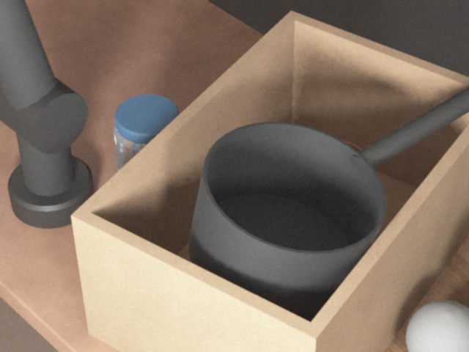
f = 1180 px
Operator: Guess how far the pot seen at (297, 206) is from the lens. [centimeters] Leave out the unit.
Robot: 117
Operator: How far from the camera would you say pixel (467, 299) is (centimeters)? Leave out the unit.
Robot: 122
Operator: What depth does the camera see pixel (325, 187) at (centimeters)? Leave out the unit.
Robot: 115
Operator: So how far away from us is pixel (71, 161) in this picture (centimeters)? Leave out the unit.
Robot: 128
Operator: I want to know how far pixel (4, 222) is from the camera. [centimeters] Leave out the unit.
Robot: 131
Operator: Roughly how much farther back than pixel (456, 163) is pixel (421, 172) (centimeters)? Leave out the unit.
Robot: 19
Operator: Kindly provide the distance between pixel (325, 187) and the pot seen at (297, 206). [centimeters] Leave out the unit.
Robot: 4
